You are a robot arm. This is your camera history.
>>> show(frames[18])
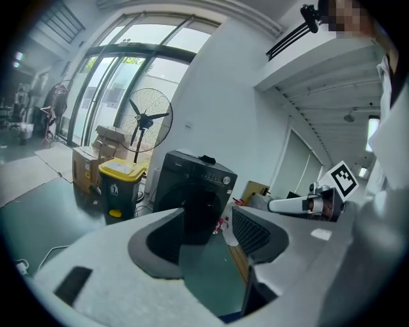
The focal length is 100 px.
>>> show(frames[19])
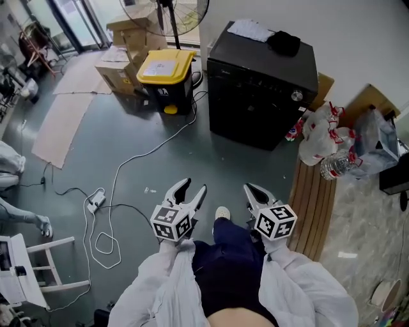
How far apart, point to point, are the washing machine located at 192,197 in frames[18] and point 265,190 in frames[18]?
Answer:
1754 millimeters.
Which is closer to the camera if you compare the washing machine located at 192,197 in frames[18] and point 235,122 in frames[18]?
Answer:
The washing machine located at 192,197 in frames[18].
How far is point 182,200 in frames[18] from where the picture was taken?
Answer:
686 millimeters.
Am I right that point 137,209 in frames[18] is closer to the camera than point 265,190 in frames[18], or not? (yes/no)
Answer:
Yes.
